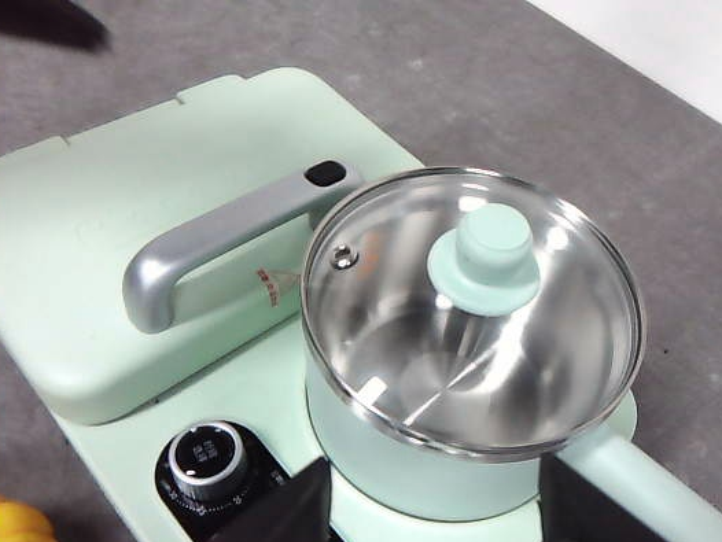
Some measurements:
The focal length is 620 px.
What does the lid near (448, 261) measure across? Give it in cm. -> 15 cm.
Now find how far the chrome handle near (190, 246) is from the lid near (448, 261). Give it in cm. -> 13 cm.
